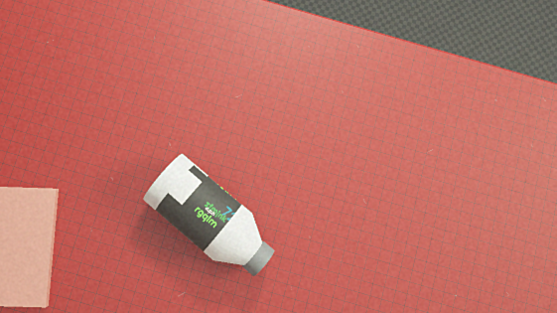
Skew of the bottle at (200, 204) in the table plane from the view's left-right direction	39°
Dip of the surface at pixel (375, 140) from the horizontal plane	0°
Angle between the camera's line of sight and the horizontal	82°
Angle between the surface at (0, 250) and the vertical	90°
